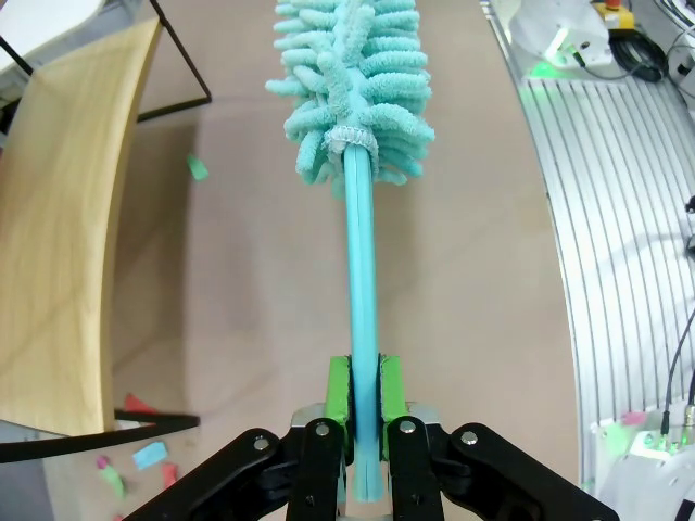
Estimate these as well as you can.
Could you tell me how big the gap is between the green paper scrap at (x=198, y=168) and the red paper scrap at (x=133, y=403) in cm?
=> About 26.3 cm.
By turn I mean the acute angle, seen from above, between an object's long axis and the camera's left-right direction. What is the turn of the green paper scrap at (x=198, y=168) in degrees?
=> About 57°.
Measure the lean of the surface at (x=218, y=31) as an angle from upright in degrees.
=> About 90°.
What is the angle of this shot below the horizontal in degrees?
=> About 74°.
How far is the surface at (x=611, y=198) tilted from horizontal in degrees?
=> About 0°.
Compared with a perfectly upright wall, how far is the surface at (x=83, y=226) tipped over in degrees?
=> About 90°.
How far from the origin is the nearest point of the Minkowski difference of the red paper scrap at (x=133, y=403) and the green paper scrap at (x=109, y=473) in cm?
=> About 7.7 cm.
